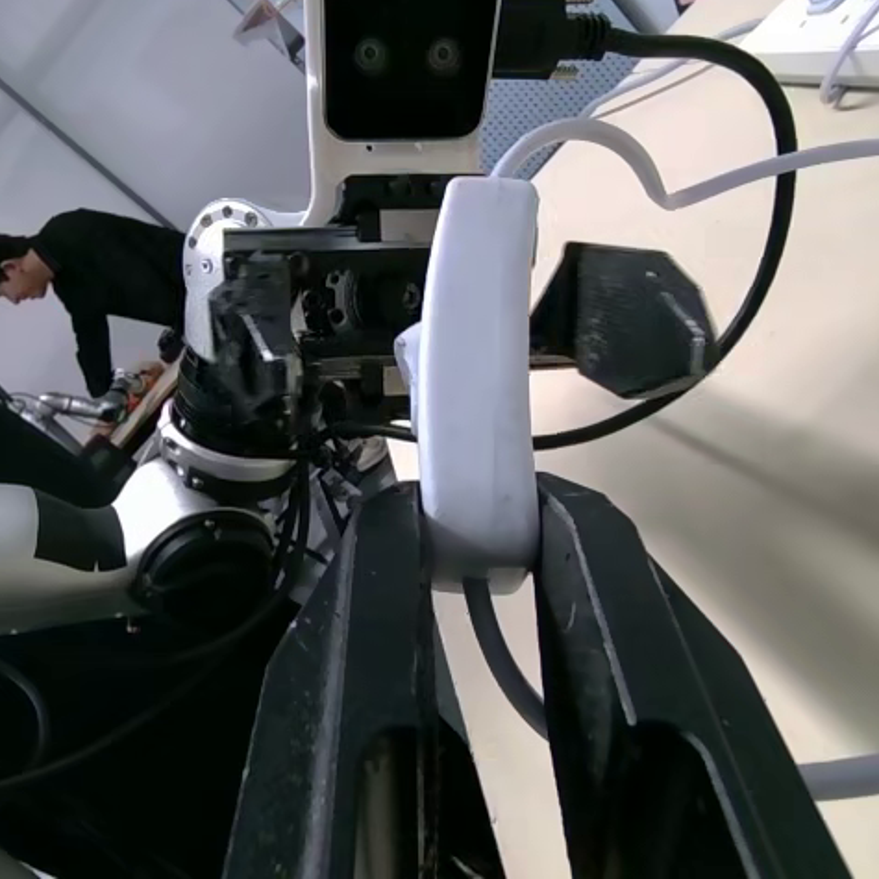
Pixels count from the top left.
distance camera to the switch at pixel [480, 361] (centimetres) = 9
